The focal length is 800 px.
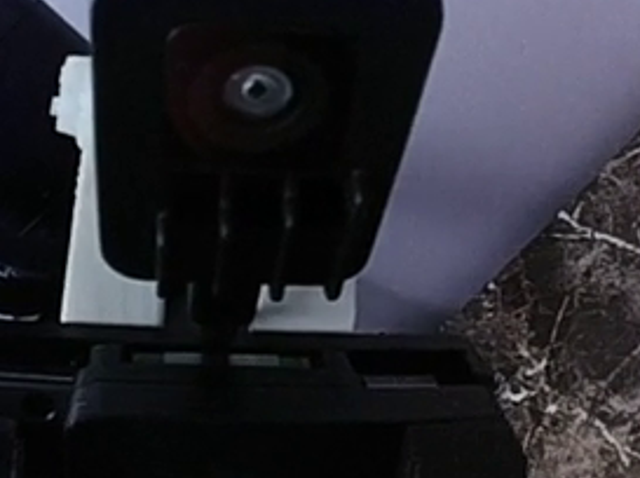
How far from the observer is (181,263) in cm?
10.1

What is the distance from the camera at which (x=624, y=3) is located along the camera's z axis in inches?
25.30

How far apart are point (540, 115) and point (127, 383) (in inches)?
23.58

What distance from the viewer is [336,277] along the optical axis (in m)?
0.104

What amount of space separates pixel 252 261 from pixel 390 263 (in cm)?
59.7

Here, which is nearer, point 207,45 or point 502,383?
point 207,45

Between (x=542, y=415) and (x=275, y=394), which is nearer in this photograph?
(x=275, y=394)

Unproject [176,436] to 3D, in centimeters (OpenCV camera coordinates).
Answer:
(-2.1, 3.0, 11.6)

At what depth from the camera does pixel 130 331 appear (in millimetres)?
136

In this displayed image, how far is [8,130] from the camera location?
0.564ft

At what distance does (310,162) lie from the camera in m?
0.092

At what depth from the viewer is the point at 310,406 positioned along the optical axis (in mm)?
123

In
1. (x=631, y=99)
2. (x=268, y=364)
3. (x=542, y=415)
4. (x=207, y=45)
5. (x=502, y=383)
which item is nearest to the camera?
(x=207, y=45)

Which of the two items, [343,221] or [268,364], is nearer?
[343,221]

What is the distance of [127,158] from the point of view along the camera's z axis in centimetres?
9.0

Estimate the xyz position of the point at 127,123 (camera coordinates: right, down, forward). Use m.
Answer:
(-0.021, -0.013, 0.087)

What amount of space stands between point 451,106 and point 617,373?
26.2 centimetres

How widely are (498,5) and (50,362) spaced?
0.570 metres

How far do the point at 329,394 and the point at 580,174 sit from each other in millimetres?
613

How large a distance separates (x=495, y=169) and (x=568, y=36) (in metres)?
0.130

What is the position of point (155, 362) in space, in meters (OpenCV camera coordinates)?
(-0.027, 0.021, 0.131)

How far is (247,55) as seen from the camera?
8.1 cm

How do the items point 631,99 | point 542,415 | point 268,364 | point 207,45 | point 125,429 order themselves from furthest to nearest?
point 631,99 → point 542,415 → point 268,364 → point 125,429 → point 207,45
